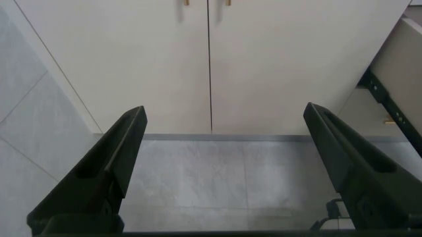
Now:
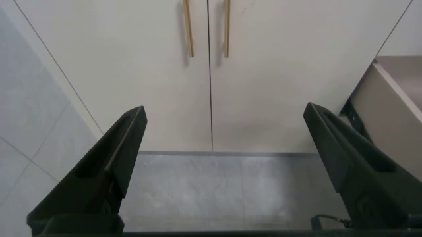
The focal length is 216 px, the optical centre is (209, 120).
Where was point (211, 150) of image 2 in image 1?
[211, 133]
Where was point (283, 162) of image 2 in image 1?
[289, 148]
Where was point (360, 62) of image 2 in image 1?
[386, 15]
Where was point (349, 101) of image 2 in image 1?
[368, 71]
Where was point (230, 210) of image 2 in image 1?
[232, 198]
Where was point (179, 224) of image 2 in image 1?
[174, 213]
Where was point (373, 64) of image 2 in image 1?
[402, 19]
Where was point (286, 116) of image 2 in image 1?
[295, 89]
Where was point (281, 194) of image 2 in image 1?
[288, 181]
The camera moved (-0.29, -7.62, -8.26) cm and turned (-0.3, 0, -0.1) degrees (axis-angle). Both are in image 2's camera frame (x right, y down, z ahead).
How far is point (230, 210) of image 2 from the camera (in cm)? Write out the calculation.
Same point in image 1: (232, 198)
Lens distortion: small
Without the rotation = (232, 198) rotated by (0.3, 0, 0.1) degrees = (232, 197)
Disparity in y = 197 − 210 = -13 px
Pixels from centre = 197 − 120 = 77 px
Depth = (focal length × move down − pixels from centre × move ahead) / disparity = (216 × (-7.62) − 77 × (-8.26)) / (-13) = (-1645.92 − (-636.02)) / (-13) = -1009.9 / (-13) = 77.7 cm
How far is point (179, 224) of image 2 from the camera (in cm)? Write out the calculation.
Same point in image 1: (174, 213)
Lens distortion: small
Without the rotation = (174, 213) rotated by (0.3, 0, 0.1) degrees = (174, 212)
Disparity in y = 212 − 224 = -12 px
Pixels from centre = 212 − 120 = 92 px
Depth = (focal length × move down − pixels from centre × move ahead) / disparity = (216 × (-7.62) − 92 × (-8.26)) / (-12) = (-1645.92 − (-759.92)) / (-12) = -886 / (-12) = 73.8 cm
